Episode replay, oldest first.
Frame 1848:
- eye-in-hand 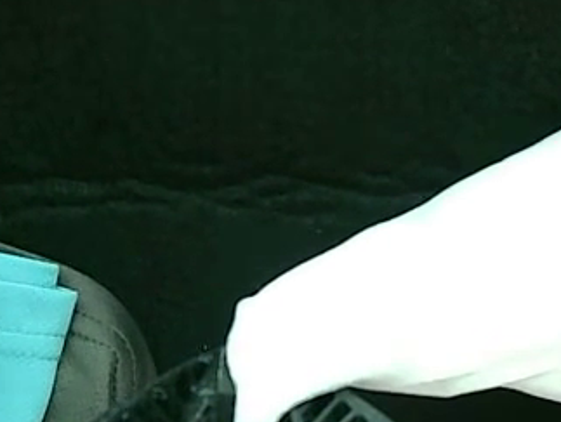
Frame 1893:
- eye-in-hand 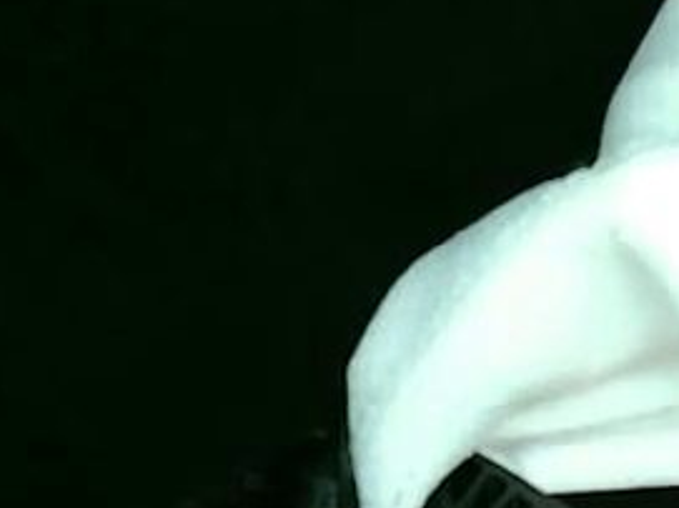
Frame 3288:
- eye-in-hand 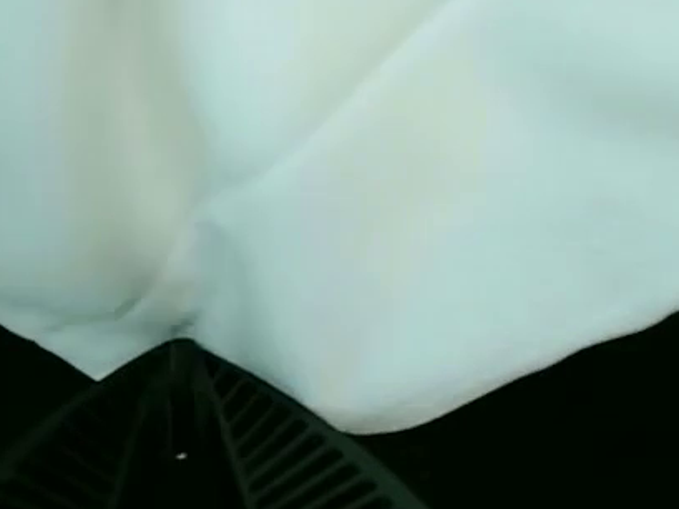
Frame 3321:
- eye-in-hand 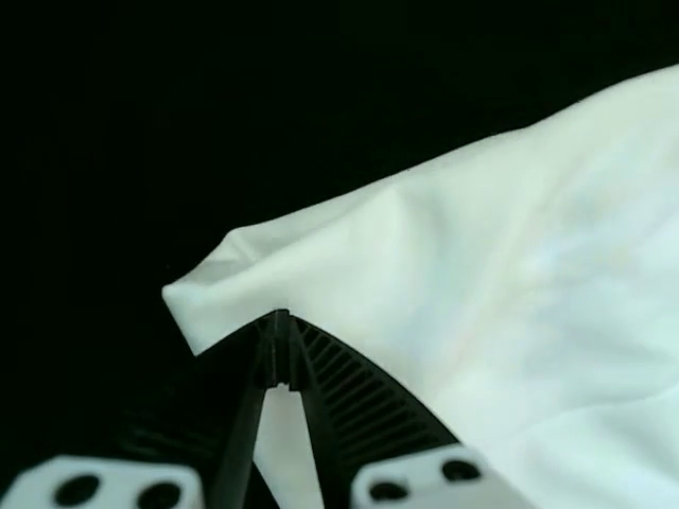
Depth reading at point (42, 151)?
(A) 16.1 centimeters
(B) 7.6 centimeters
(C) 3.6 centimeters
A
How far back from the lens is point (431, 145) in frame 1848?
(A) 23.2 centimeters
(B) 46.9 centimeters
A
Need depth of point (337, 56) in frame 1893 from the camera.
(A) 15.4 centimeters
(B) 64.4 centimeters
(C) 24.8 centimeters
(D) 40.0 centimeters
A
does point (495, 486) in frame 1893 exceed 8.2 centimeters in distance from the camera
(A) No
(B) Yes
B
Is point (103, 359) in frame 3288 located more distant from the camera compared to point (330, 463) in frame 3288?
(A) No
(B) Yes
B
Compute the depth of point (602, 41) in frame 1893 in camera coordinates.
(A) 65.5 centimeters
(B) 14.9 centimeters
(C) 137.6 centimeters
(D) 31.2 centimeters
B
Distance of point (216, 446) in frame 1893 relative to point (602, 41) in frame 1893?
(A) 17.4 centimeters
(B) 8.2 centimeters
B
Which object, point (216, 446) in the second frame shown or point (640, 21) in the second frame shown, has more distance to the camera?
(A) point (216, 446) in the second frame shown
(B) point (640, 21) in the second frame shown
A
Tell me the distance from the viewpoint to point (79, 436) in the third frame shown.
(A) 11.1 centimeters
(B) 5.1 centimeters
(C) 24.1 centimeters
A
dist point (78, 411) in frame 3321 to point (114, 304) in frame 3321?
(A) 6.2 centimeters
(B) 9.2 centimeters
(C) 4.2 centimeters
C
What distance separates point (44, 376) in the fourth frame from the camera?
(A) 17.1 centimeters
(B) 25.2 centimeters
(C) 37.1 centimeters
A
